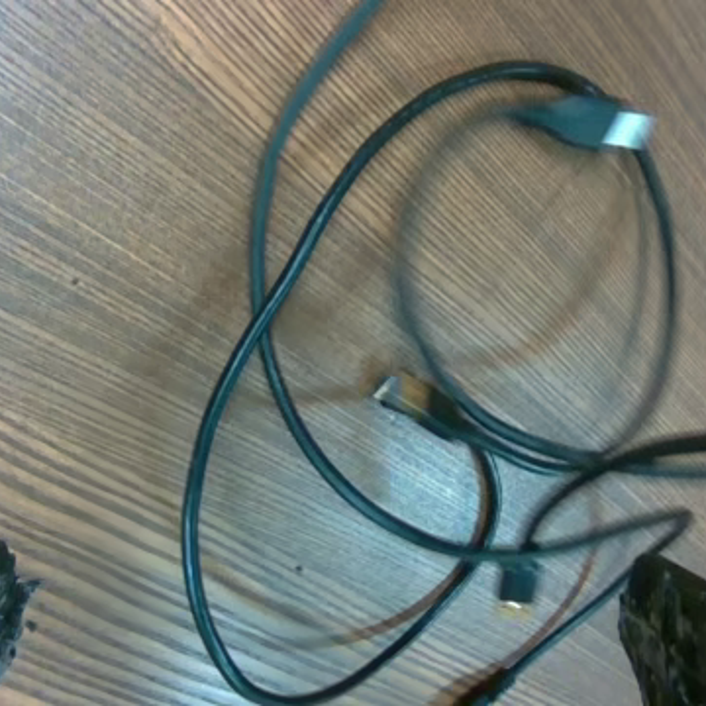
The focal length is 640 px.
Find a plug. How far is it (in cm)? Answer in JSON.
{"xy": [587, 120], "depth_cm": 26.4}
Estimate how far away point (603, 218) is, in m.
0.290
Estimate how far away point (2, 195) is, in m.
0.186
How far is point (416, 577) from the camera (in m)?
0.296
